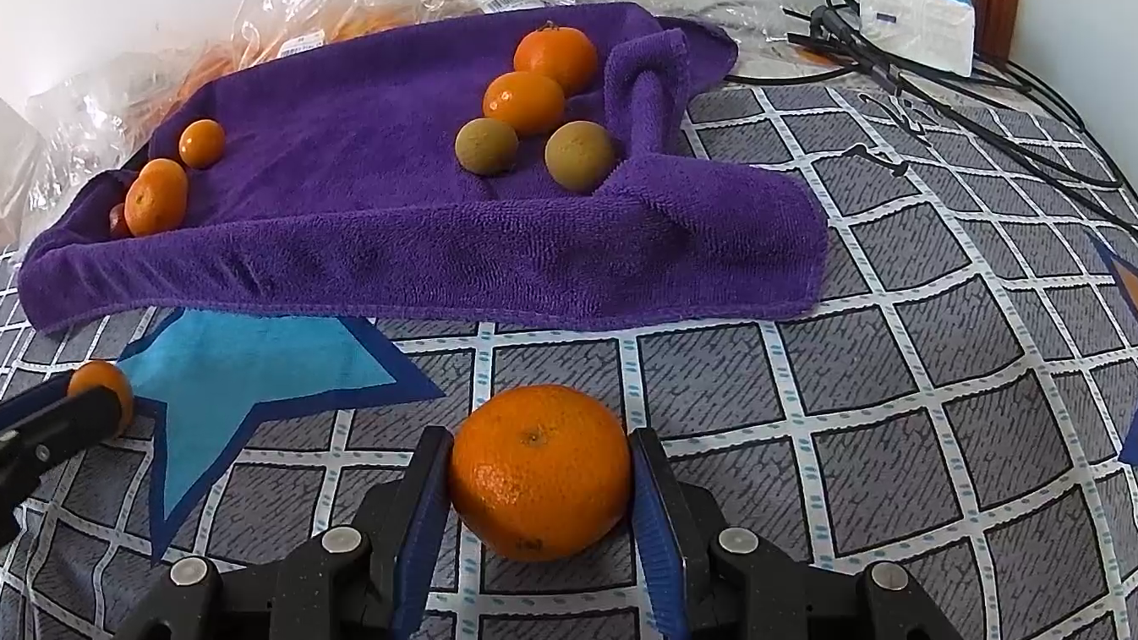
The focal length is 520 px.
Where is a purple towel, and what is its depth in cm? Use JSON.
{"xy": [503, 254], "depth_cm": 14.6}
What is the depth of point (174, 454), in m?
0.144
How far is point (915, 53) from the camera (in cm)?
26.0
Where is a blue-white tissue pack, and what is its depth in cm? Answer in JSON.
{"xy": [916, 13], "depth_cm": 24.1}
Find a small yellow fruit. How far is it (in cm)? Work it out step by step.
Pixel: (578, 155)
Endpoints: (555, 180), (605, 130)
Size in the image = sqrt((605 - 555)^2 + (180 - 130)^2) = 71 px
Real size ≈ 2.6 cm
Distance from the camera = focal length * real size / size in the image = 520 * 2.6 / 71 = 19.0 cm
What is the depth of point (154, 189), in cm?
21.4
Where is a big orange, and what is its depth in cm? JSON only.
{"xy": [540, 467], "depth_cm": 9.9}
